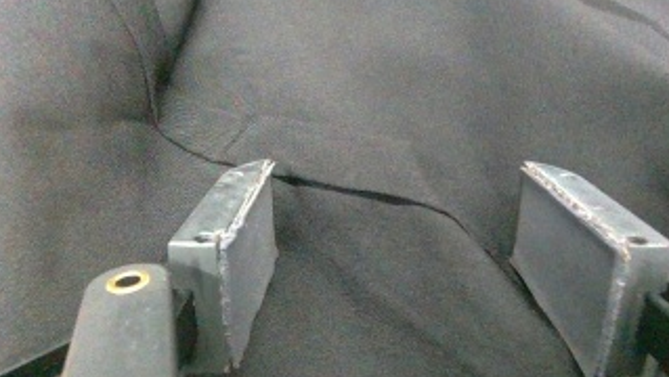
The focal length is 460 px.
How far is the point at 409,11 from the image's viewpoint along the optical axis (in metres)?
0.162

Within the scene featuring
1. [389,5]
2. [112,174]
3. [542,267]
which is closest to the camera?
[542,267]

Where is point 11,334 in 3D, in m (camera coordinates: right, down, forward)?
(-0.060, 0.027, 0.089)

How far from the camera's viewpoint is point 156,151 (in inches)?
5.30

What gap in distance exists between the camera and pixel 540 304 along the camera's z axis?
0.310ft

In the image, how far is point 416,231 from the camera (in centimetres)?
11.4

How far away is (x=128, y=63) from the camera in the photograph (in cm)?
14.8

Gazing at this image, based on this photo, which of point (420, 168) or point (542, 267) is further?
point (420, 168)

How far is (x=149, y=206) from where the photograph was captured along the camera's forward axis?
11.8 centimetres

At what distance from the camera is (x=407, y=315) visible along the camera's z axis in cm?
10.1

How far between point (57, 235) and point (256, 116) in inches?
2.45

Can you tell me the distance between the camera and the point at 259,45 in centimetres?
16.1

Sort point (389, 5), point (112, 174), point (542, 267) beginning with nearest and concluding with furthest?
point (542, 267) < point (112, 174) < point (389, 5)

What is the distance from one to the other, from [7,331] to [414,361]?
7.9 centimetres

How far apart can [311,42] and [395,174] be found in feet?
0.214

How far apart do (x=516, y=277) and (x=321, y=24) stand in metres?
0.111

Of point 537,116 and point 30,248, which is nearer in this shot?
point 30,248

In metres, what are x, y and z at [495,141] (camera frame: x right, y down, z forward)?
(0.047, -0.014, 0.130)

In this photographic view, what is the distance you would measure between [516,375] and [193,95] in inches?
4.87

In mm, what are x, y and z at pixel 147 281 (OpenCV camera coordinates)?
(-27, 13, 67)

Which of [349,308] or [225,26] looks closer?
[349,308]

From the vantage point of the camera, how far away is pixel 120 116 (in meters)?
0.137

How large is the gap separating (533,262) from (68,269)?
98 millimetres
